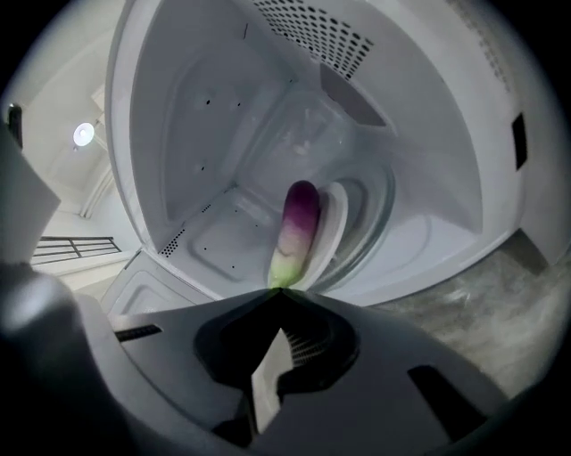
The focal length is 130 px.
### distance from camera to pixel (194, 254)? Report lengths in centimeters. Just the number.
18.5

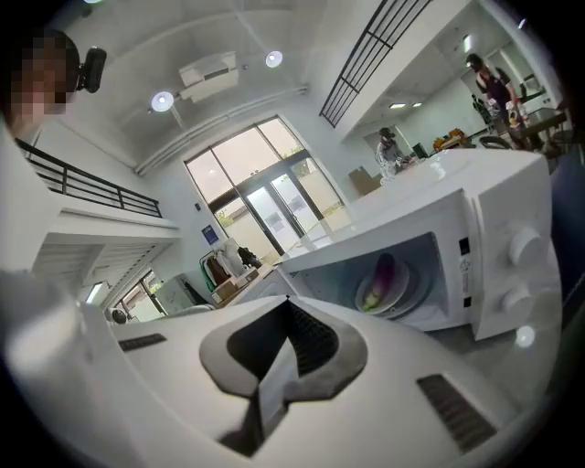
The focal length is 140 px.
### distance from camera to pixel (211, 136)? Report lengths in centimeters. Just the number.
336.6

